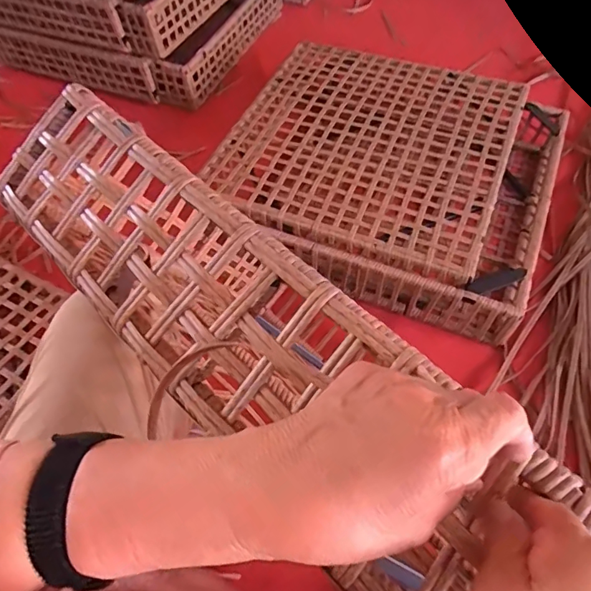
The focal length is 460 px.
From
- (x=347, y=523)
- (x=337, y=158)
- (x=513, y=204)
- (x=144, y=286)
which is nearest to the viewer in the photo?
(x=347, y=523)

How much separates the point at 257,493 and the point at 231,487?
0.013 meters

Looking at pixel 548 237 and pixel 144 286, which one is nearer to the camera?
pixel 144 286

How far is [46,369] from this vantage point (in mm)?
447

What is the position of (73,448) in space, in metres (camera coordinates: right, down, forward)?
(-0.112, 0.077, 0.234)

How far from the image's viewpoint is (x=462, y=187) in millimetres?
991

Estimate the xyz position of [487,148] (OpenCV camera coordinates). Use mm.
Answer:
(435, -333, 1050)

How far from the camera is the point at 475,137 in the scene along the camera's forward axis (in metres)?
1.069

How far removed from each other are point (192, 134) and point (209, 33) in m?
0.286

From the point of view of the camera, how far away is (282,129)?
1.100m

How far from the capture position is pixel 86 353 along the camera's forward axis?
0.450 m

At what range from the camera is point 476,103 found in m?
1.136

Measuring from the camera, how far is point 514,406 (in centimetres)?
20.7

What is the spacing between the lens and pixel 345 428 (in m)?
0.203

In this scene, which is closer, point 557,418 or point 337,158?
point 557,418

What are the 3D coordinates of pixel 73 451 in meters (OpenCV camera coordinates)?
(-0.112, 0.078, 0.233)

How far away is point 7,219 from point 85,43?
0.537m

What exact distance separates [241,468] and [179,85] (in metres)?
1.329

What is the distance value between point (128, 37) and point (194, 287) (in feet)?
3.853

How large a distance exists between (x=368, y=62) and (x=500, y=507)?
1.244 m

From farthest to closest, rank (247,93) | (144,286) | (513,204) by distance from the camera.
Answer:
(247,93) → (513,204) → (144,286)

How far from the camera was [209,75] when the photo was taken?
137.4 cm

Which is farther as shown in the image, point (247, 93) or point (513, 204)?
point (247, 93)
